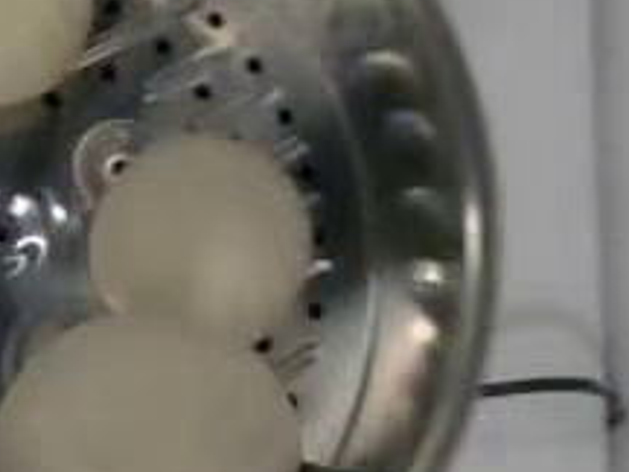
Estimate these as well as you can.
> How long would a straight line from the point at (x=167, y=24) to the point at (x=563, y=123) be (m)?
approximately 0.327 metres
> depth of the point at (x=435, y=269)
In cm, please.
approximately 32.1 centimetres
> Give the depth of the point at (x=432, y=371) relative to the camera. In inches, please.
approximately 12.0 inches
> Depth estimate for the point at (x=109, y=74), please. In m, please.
approximately 0.352 metres
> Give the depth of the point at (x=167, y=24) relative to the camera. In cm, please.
approximately 36.4 centimetres
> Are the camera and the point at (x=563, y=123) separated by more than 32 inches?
nope
